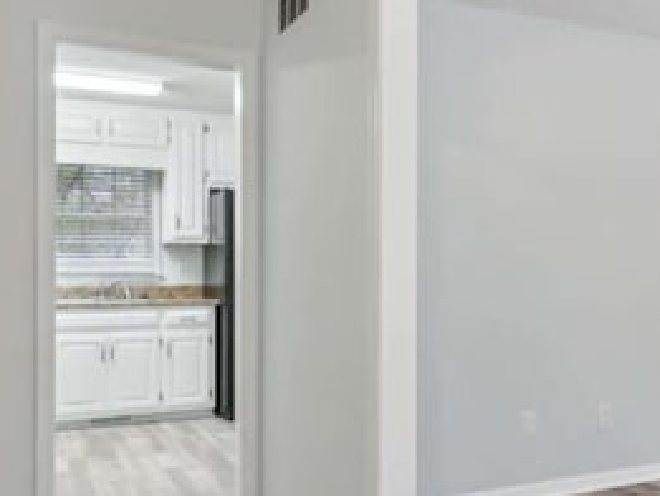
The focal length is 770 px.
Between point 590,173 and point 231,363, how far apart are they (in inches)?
126

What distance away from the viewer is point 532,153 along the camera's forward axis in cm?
393

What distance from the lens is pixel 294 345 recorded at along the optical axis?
3.04 metres

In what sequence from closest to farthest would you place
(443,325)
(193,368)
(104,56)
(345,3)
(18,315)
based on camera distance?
1. (345,3)
2. (18,315)
3. (443,325)
4. (104,56)
5. (193,368)

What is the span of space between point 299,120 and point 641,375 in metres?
2.45

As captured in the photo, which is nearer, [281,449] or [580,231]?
[281,449]

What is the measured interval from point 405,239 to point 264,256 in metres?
1.19

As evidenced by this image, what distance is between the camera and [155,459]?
16.1 feet

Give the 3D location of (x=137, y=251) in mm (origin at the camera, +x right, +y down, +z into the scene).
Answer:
(-1572, 47, 6681)

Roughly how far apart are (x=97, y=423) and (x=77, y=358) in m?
0.54

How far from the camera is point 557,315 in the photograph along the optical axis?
3946 mm

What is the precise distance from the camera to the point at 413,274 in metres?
2.35

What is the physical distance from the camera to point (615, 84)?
4139 millimetres

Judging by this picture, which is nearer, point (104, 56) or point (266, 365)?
point (266, 365)

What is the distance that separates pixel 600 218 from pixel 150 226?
3.95 meters

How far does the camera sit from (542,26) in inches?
156

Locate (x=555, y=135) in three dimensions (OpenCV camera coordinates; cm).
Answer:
(119, -59, 399)

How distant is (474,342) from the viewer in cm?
377

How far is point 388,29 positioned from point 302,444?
5.10 feet

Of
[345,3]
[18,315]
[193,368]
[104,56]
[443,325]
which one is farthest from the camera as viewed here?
[193,368]

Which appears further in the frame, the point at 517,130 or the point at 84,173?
the point at 84,173

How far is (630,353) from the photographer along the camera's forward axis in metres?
4.09

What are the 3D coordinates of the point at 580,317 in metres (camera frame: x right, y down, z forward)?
(1.35, 0.37, 3.99)
